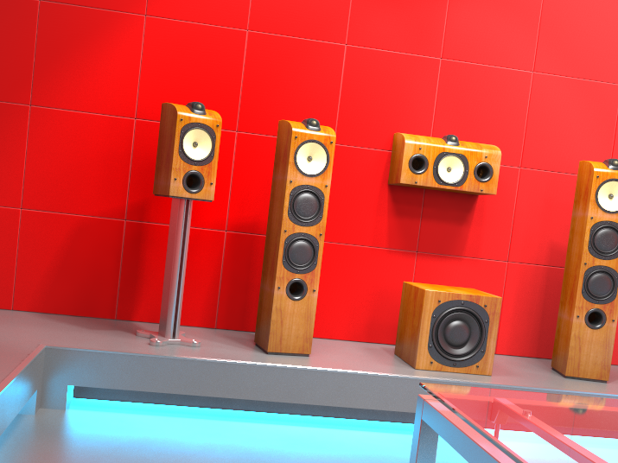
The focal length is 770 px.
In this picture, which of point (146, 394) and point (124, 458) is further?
point (146, 394)

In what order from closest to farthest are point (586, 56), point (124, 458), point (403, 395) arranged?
point (124, 458)
point (403, 395)
point (586, 56)

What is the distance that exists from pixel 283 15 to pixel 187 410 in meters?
1.98

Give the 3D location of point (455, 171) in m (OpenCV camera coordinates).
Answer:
(0.72, -0.29, 3.81)

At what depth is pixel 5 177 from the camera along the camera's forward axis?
3.68 m

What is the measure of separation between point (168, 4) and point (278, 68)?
61 centimetres

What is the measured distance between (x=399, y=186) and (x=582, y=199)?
88 cm

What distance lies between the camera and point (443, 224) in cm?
403

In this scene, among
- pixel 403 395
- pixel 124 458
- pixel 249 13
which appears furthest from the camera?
pixel 249 13

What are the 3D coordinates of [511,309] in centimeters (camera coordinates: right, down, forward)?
(108, 42, 411)

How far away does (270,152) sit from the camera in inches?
152

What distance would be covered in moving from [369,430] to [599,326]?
1.23 metres

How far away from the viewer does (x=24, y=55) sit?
3671 mm

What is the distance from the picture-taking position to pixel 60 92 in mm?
3701

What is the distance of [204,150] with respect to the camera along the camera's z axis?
130 inches

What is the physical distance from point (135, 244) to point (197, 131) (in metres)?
0.81

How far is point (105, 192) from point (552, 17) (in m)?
2.47

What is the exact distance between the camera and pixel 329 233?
3.94m

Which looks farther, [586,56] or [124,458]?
[586,56]

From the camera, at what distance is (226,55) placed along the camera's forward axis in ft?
12.5

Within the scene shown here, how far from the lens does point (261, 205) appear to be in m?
3.88

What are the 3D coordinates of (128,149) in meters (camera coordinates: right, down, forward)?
(-0.89, -0.40, 3.76)
